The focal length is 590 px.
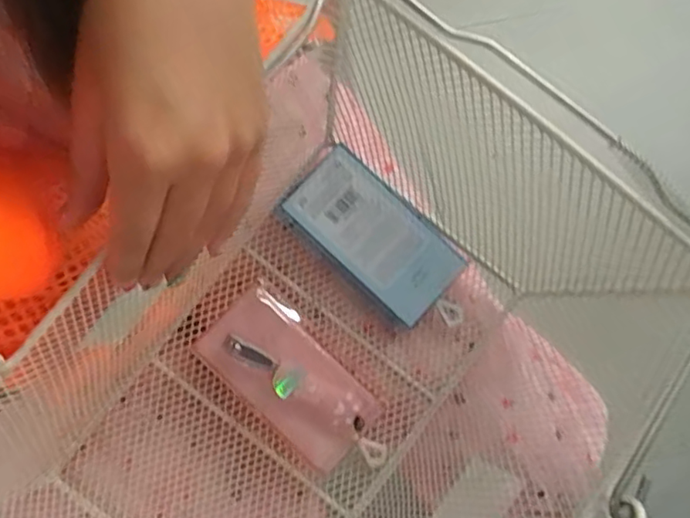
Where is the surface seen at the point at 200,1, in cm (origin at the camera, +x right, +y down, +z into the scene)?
(-5.1, -9.0, 20.0)

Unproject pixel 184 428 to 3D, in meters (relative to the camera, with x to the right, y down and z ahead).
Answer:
(-0.110, 0.115, 0.399)

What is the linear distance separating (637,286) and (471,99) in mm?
141

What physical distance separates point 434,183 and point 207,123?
0.719 ft

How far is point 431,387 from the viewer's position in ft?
1.369

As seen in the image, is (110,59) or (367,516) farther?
(367,516)

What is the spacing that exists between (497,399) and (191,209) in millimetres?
277

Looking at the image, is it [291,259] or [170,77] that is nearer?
[170,77]

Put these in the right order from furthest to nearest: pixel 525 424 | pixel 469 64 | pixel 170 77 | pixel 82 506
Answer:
pixel 525 424
pixel 82 506
pixel 469 64
pixel 170 77

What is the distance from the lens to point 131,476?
0.391 metres

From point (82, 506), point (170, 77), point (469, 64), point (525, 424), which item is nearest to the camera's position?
point (170, 77)

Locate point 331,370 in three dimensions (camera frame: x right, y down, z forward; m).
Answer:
(-0.009, 0.073, 0.392)

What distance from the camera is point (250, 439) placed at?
401mm

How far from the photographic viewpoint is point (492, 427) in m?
0.412

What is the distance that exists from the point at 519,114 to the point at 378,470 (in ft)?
0.835

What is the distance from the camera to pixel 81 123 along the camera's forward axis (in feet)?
0.705

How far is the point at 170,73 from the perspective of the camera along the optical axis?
0.192 m

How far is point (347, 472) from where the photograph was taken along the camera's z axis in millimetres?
405

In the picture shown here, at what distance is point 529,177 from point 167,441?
0.287m

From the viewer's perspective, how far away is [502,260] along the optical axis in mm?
408

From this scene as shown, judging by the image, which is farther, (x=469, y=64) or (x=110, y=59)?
(x=469, y=64)

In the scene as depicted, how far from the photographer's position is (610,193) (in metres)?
0.288

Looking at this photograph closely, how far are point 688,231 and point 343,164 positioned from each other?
7.95 inches
